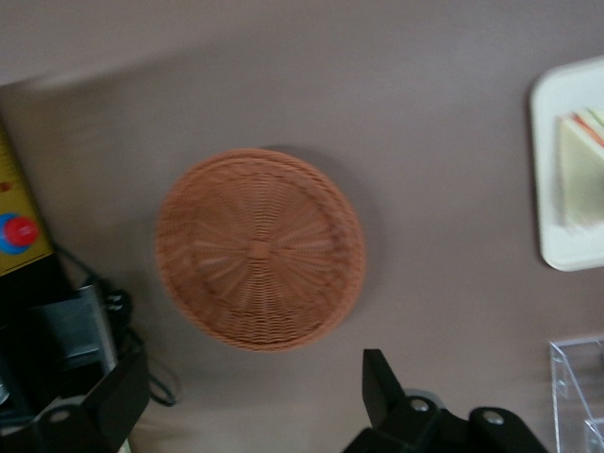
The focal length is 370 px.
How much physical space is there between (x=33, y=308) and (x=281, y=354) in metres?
0.373

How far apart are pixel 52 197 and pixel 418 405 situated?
635 millimetres

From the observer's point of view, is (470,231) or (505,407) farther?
(505,407)

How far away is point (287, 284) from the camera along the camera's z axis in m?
0.551

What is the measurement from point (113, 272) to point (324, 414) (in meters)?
0.426

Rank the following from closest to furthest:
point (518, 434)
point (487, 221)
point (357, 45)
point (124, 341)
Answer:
point (518, 434), point (357, 45), point (487, 221), point (124, 341)

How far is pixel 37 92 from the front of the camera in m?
0.521

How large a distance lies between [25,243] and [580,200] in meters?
0.770

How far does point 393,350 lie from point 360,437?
530 millimetres

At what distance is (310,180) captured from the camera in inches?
18.19

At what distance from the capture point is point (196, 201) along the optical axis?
517 millimetres

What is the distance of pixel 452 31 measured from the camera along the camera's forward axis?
0.446 metres

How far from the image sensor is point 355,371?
0.597m

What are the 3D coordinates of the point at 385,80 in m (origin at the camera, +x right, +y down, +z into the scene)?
(0.104, -0.194, 0.470)

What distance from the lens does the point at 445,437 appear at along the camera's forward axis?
0.099m

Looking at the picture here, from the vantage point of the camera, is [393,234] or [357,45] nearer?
[357,45]

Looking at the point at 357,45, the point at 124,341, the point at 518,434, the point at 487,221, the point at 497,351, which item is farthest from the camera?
the point at 124,341

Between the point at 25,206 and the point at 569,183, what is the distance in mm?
766

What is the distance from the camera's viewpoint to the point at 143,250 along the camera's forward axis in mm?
574

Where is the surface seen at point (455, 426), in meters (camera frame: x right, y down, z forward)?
(0.042, 0.055, 0.102)

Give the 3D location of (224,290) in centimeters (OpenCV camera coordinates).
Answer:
(-12.4, 9.0, 56.2)

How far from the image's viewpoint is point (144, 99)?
0.508 metres

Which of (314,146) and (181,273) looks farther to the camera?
(181,273)
